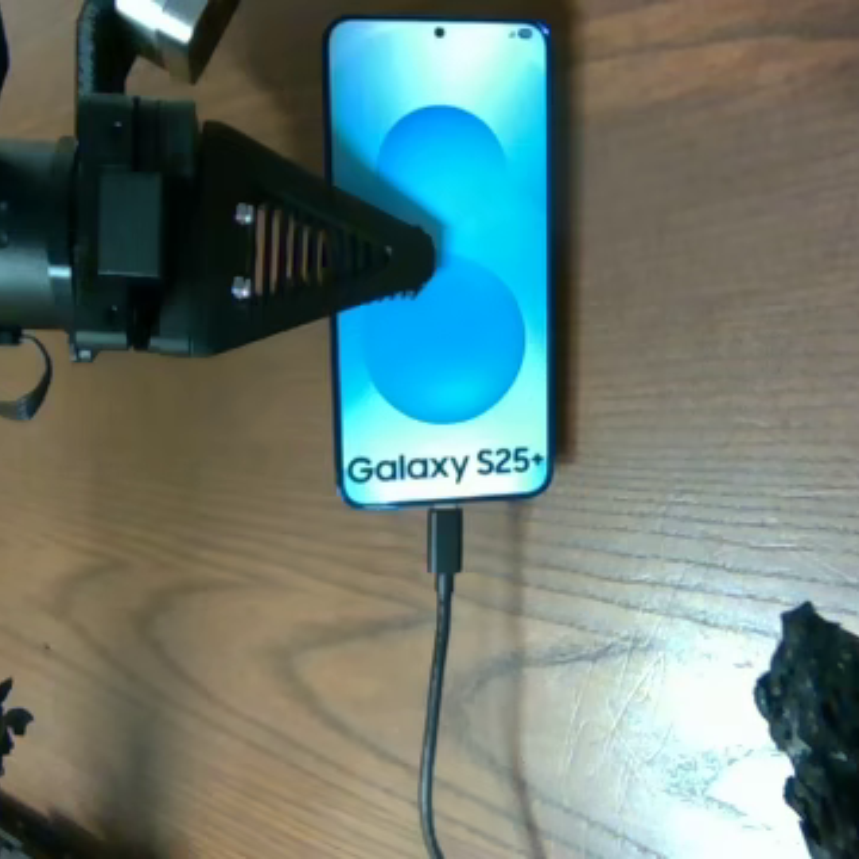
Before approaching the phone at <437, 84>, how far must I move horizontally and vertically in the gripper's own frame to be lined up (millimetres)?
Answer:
The gripper should go 26 millimetres right and 68 millimetres up.
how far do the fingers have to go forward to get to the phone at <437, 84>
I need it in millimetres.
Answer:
Roughly 200 millimetres.
